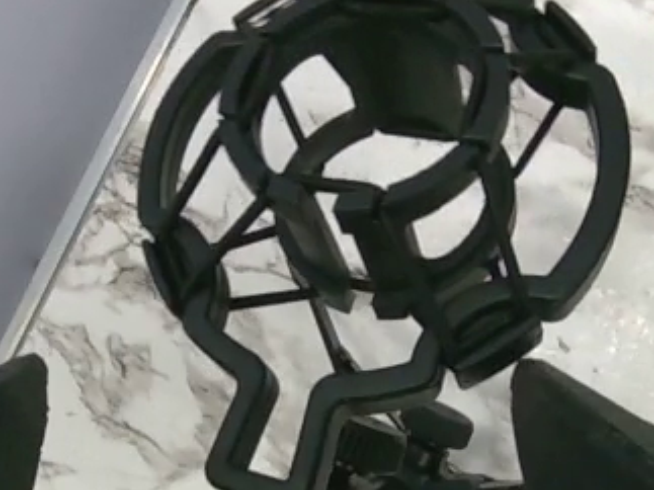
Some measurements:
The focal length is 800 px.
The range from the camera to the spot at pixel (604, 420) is 108 mm.
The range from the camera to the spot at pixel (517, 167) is 309 mm.
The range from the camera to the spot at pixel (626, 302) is 292 mm.
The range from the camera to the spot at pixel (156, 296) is 357 mm.
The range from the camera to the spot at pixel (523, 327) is 150 mm.
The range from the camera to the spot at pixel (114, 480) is 348 mm.
